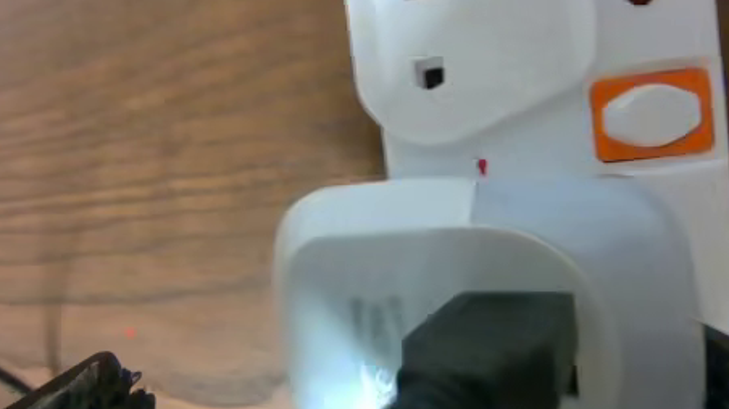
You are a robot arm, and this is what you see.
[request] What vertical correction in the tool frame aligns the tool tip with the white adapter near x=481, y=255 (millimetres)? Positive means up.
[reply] 32
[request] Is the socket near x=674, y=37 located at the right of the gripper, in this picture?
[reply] yep
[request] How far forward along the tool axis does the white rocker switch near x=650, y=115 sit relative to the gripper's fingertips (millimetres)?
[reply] 20
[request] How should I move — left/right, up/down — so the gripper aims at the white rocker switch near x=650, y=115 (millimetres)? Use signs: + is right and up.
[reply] (51, 44)
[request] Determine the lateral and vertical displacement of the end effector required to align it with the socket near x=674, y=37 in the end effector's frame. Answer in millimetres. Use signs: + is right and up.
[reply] (54, 57)
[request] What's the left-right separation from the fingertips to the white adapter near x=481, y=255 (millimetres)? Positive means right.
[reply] 16
